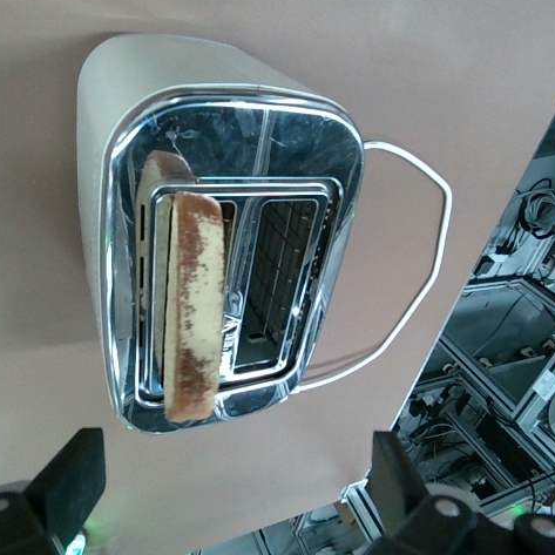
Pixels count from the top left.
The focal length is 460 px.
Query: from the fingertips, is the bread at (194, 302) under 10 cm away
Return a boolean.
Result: true
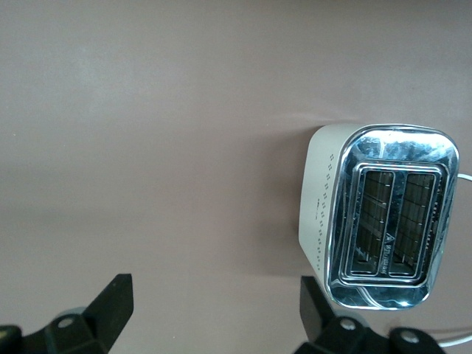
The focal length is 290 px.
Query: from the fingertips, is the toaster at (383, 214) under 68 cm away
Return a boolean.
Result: true
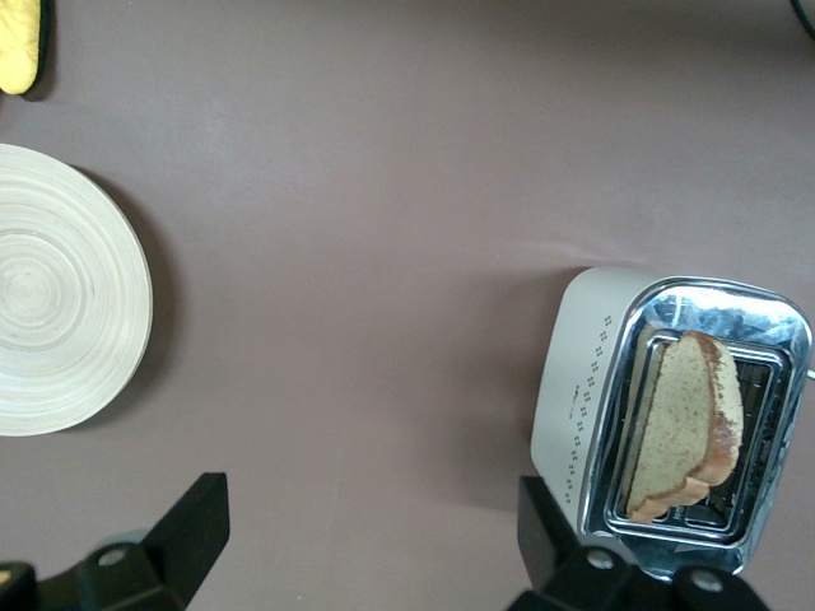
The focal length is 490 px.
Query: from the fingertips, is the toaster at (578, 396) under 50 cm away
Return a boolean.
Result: true
